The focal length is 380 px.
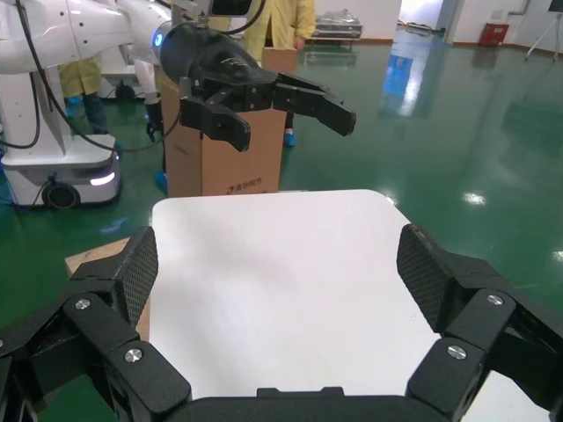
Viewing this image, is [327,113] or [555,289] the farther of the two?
[555,289]

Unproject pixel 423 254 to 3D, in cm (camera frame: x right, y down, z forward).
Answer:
(4.7, 1.5, 13.1)

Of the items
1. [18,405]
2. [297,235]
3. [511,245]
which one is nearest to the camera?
[18,405]

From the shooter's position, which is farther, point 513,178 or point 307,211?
point 513,178

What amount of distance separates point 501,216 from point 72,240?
2648 millimetres

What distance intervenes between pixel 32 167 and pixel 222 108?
2.38 metres

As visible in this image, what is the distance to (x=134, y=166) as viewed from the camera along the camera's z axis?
9.376 feet

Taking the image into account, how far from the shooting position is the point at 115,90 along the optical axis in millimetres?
3903

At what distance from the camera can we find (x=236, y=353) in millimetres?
567

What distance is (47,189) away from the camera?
2.27 meters

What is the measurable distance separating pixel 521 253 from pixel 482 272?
2518mm

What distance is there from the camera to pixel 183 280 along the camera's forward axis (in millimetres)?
695

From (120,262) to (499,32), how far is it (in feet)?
26.96

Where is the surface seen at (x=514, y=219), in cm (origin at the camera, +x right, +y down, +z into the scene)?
(149.2, 5.4, 255.4)

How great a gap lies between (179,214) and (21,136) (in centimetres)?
176.5

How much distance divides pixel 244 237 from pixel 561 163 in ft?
11.24

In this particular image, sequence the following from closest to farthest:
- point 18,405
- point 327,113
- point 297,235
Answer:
point 18,405 → point 327,113 → point 297,235

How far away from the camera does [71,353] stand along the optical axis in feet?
0.30

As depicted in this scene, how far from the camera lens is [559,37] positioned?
6165 mm

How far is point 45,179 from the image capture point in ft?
7.49

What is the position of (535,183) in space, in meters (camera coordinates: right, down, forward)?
(1.871, -0.204, 2.946)

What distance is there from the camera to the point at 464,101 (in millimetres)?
4479

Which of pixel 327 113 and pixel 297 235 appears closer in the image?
pixel 327 113
